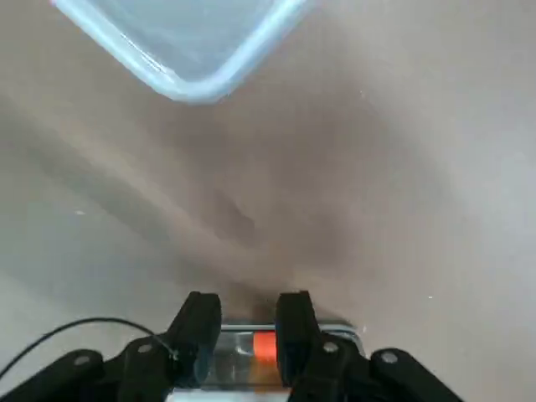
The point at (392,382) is 10.6 cm above the table.
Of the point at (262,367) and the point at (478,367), the point at (478,367) is lower.
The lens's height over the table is 15.7 cm.
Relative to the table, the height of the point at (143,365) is 10.5 cm.
